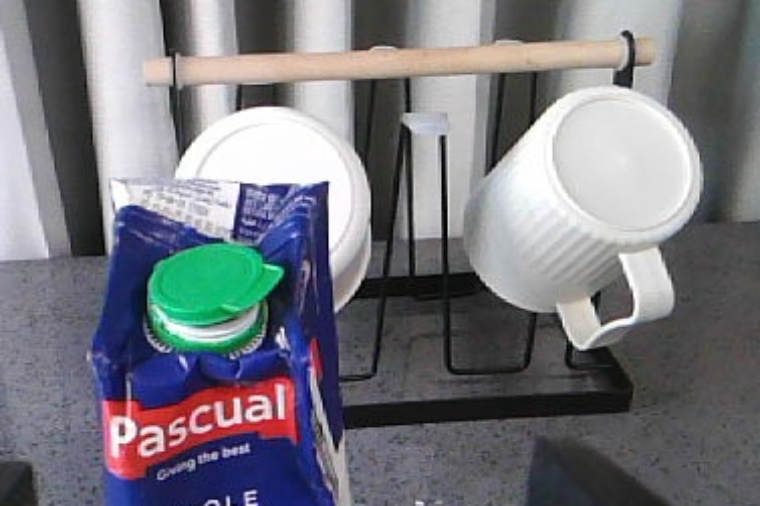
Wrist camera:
If the green cap @ (210, 285) had been mistakenly moved to exactly where the cup is, which way would it need to go back in the image, left or right?
=> left
To separate the cup from the green cap @ (210, 285) by inserting the gripper between them, on which side of the green cap @ (210, 285) does it enter in the image, right or left?
=> right
Would a negative result for the width of the cup minus the width of the green cap @ (210, 285) indicate a calculation mistake?
=> yes
Which of the cup or the green cap @ (210, 285) has the larger y coordinate if y increases downward in the image?
=> the green cap
Which of the cup or the green cap @ (210, 285) would leave less free room in a box after being packed?
=> the cup
Leaving out the nearer of the cup and the green cap @ (210, 285) to the camera, is the cup the one left?
=> yes
